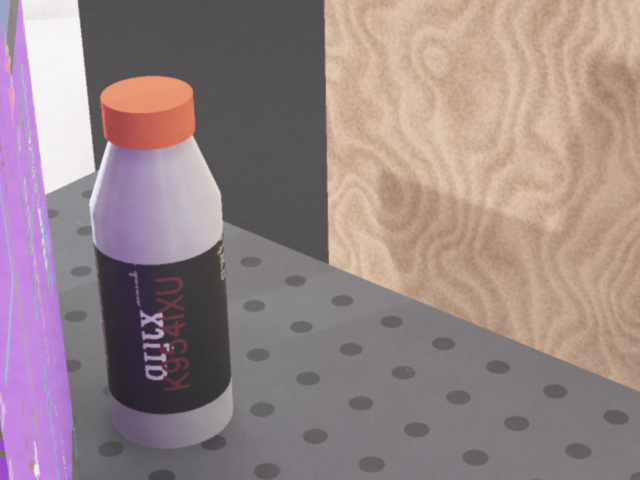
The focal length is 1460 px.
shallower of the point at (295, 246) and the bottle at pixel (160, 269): The bottle at pixel (160, 269).
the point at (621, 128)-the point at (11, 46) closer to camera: The point at (11, 46).
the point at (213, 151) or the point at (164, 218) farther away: The point at (213, 151).
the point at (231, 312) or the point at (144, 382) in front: The point at (144, 382).
